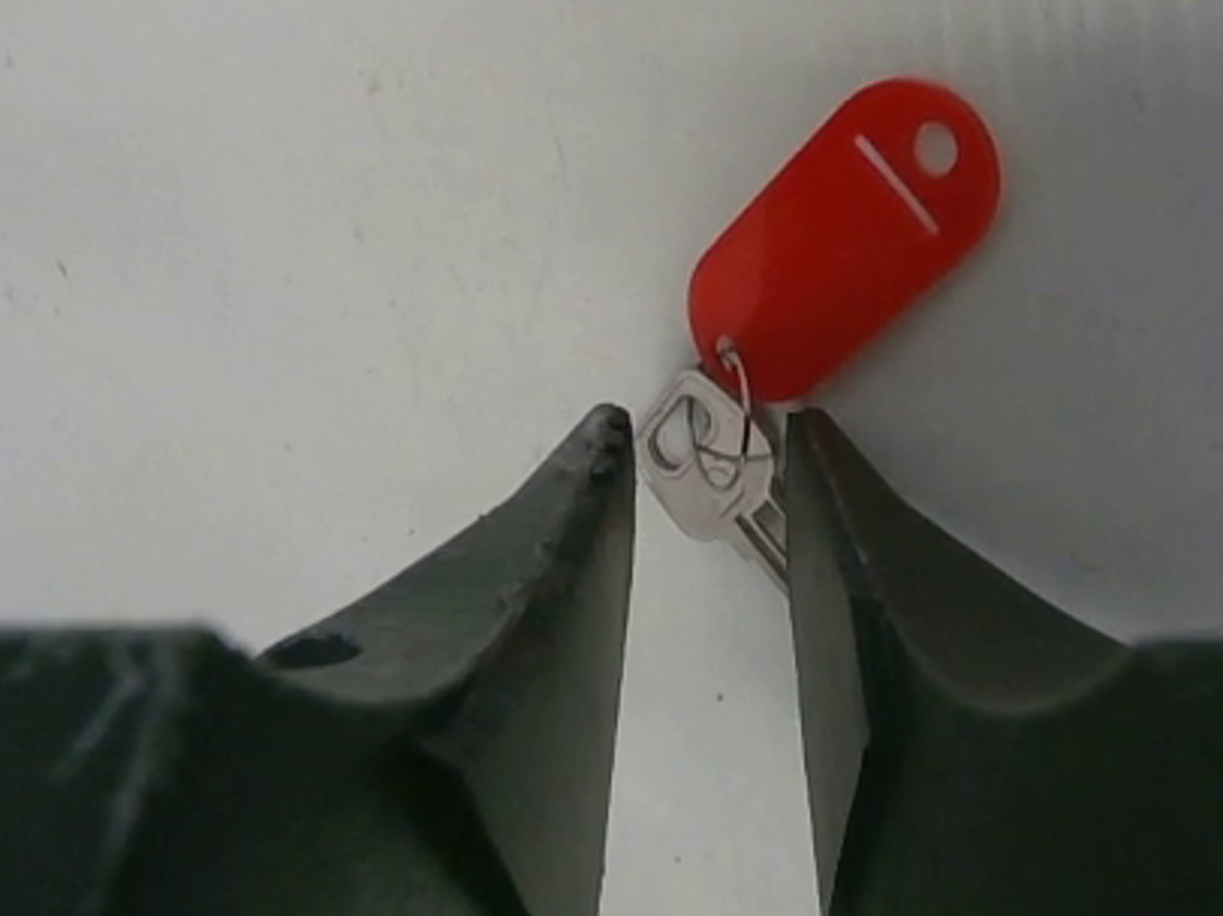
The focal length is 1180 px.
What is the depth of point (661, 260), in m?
0.160
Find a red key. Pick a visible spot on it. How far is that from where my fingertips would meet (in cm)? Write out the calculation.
Where the fingertips would meet: at (710, 440), depth ≈ 14.9 cm
Red key: at (881, 203), depth ≈ 13.2 cm
Ahead = object depth - fingertip depth = 13.2 - 14.9 = -1.7 cm
Right of the fingertips ≈ 1.9 cm
Down from the fingertips ≈ -2.9 cm
Straight-line distance = √(ahead² + right² + down²) = √((-1.7)² + 1.9² + (-2.9)²) = 3.9 cm
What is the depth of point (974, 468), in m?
0.138
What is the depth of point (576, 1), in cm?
15.8
